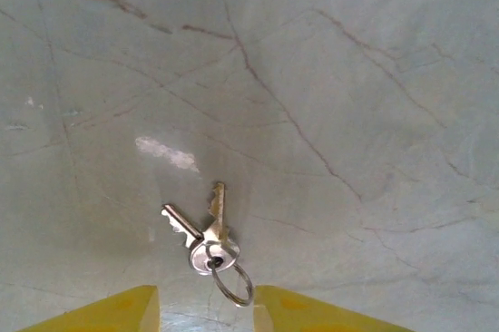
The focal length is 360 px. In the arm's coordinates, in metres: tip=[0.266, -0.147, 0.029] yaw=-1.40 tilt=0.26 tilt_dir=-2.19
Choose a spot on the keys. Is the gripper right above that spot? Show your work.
Keys: pixel (207, 242)
Where the gripper would land: (197, 265)
Gap right in the image ≈ 0.003 m
Gap up in the image ≈ 0.009 m
Image right, in the arm's axes = (cos(yaw), sin(yaw)) = (cos(-1.40), sin(-1.40)) = (0.170, -0.985)
Image up, in the arm's axes = (-sin(yaw), cos(yaw)) = (0.985, 0.170)
Move = gap right × image right + gap up × image up = 0.003 × (0.170, -0.985) + 0.009 × (0.985, 0.170) = (0.009, -0.001) m
New position = tip + move = (0.266, -0.147) + (0.009, -0.001) = (0.275, -0.148) m
Distance to move = √(0.009² + (-0.001)²) = 0.009 m
Lined up (within 0.02 m)? 0.009 < 0.02, so yes
